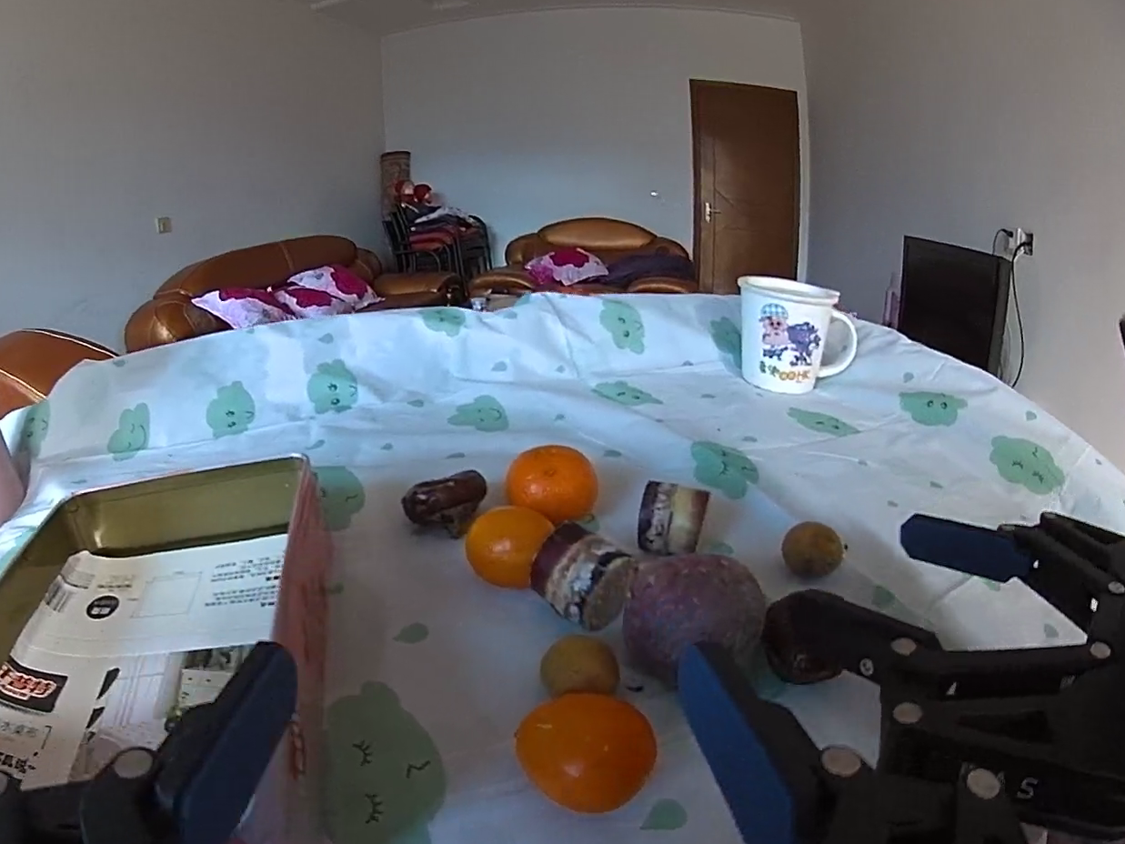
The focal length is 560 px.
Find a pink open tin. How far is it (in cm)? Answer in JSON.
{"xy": [157, 606], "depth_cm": 22.9}
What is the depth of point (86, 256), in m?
1.949
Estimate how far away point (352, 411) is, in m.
0.437
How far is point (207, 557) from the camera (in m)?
0.263
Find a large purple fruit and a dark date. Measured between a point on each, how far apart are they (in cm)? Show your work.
Large purple fruit: pixel (694, 606), depth ~ 16.1 cm
Dark date: pixel (444, 501), depth ~ 26.6 cm
Offset in the image plane ~ 9.0 cm
Depth offset = 26.6 - 16.1 = 10.5 cm
Distance = sqrt(offset in the image plane**2 + depth offset**2) = sqrt(9.0**2 + 10.5**2) = 13.8 cm
